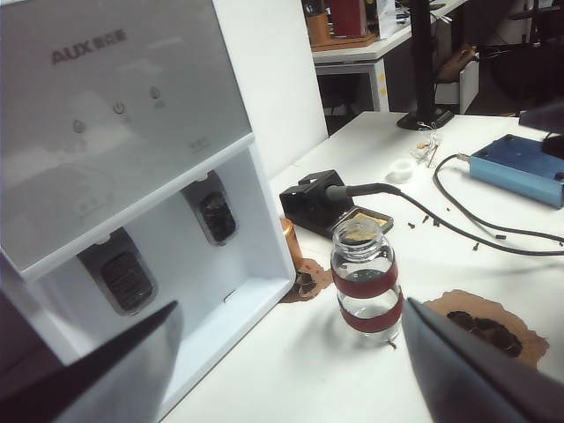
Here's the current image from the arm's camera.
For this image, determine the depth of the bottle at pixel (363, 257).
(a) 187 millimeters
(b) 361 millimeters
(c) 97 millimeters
(b) 361 millimeters
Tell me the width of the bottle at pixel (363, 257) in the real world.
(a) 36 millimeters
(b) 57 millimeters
(b) 57 millimeters
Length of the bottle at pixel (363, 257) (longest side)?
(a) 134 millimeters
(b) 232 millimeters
(a) 134 millimeters
